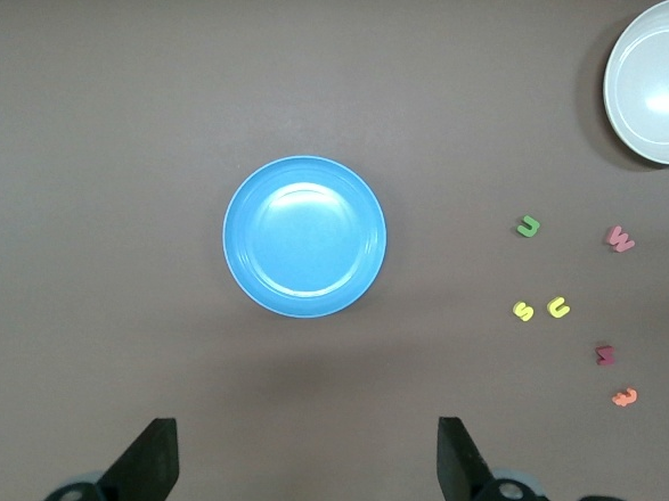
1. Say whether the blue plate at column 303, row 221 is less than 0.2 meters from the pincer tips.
no
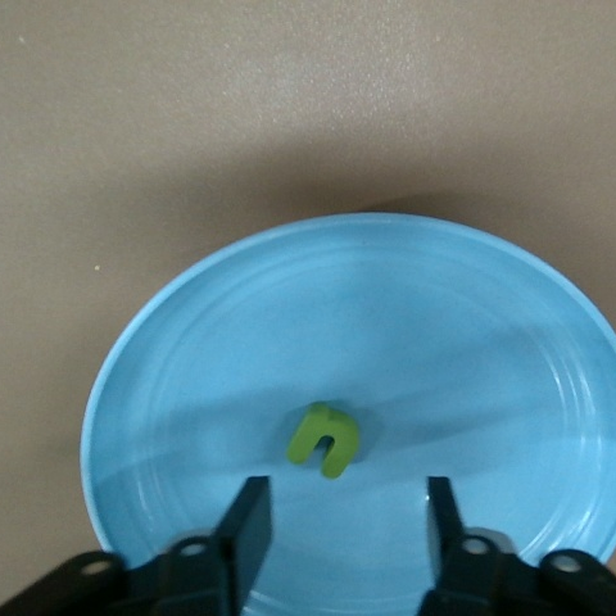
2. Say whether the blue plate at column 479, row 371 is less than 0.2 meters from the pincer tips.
yes
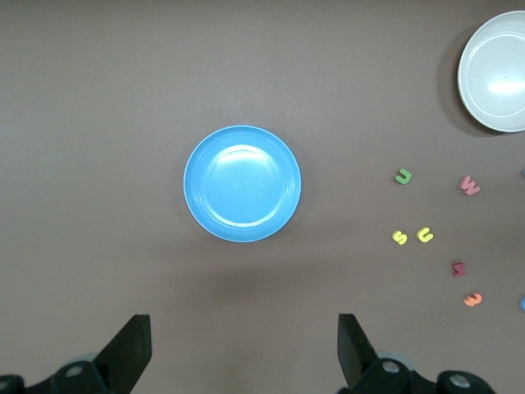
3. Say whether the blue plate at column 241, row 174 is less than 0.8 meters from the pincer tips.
yes
